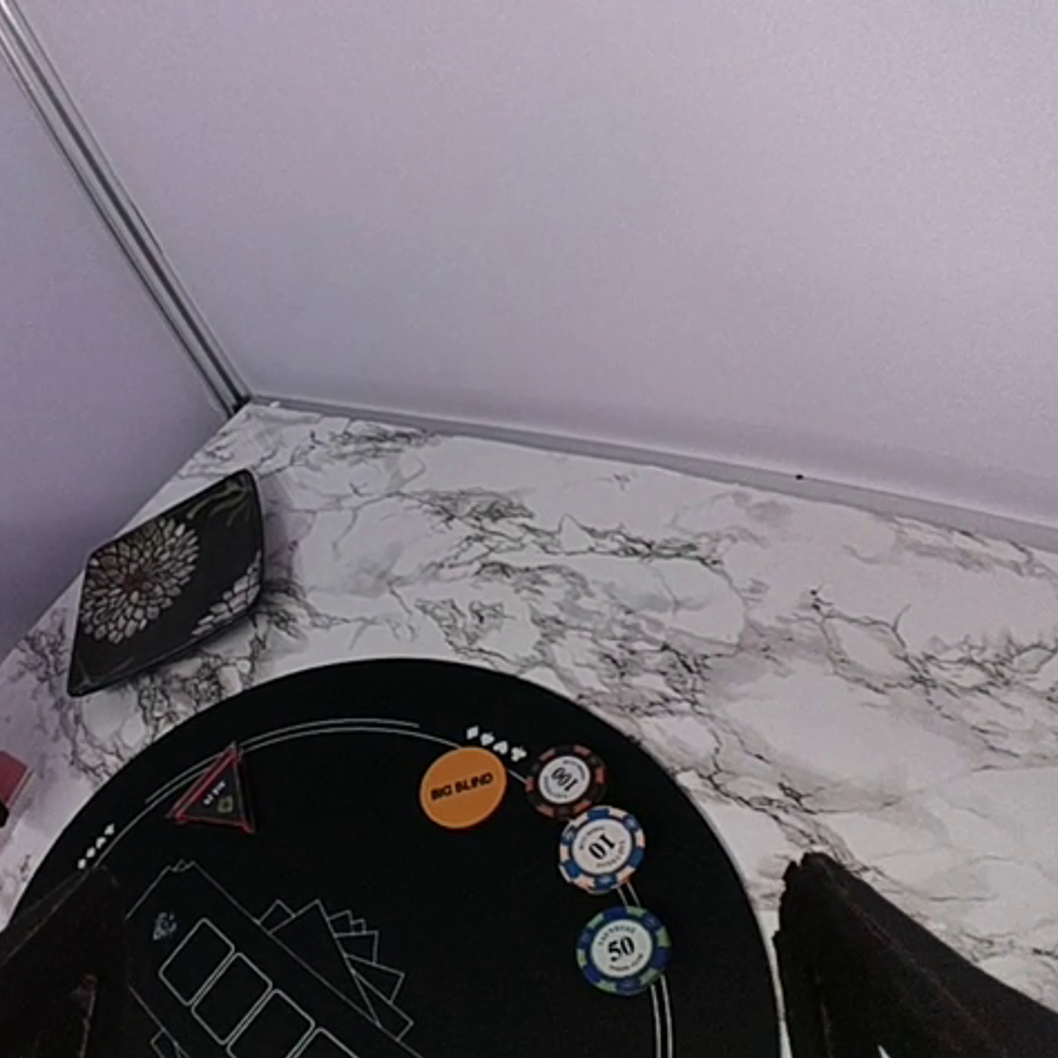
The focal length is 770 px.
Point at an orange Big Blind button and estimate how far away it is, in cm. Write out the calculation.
Pixel: (463, 786)
Edges: (431, 820), (495, 757)
Size in the image = sqrt((495 - 431)**2 + (820 - 757)**2) = 90 px
Real size ~ 4.8 cm
Depth = focal length * real size / size in the image = 770 * 4.8 / 90 = 41.1 cm
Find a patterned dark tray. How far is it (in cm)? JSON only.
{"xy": [177, 579], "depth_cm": 63.9}
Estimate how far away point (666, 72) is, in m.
0.335
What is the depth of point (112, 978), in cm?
8.6
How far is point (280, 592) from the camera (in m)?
0.585
